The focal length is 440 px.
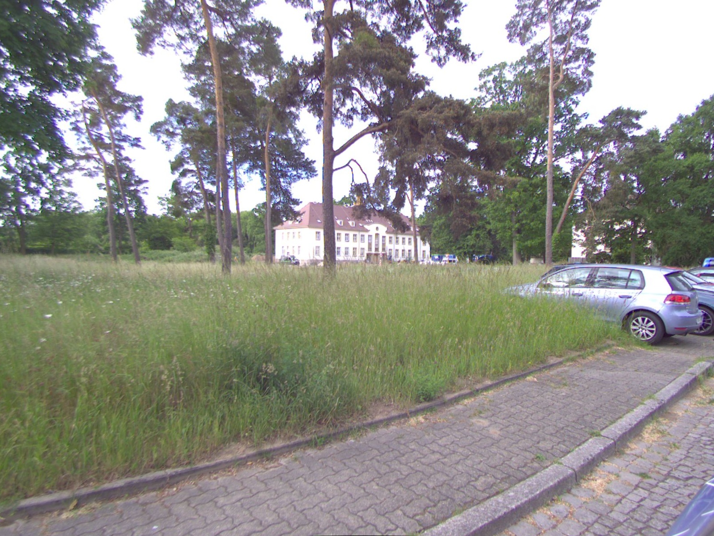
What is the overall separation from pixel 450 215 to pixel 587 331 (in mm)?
7571

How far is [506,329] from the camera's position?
5951 millimetres

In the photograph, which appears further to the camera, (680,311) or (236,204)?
(236,204)

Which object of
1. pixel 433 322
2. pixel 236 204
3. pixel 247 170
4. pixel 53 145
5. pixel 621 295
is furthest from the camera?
pixel 247 170

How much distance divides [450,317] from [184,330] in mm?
3134

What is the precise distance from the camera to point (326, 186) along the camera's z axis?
50.9 ft

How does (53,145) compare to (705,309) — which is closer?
(705,309)

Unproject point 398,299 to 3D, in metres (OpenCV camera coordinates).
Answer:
(0.57, 0.42, 6.09)

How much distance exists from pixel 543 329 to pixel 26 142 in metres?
15.9

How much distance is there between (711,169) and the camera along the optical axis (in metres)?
66.1

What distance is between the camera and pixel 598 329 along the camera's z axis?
7.39 metres

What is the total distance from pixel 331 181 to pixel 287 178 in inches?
1613

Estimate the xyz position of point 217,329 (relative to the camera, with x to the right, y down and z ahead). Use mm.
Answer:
(-1587, 678, 5084)

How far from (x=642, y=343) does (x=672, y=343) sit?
44.0 inches

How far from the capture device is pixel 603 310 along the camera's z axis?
8.34 meters

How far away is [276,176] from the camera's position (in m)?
52.5

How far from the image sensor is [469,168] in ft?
37.9

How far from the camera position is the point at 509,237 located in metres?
58.6

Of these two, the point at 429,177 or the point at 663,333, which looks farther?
the point at 429,177

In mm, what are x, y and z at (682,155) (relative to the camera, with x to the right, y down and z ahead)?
(50334, -16807, 67622)

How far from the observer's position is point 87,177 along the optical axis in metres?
50.0

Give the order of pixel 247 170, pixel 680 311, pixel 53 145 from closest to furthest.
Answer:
pixel 680 311 → pixel 53 145 → pixel 247 170

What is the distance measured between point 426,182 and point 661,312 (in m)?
9.31
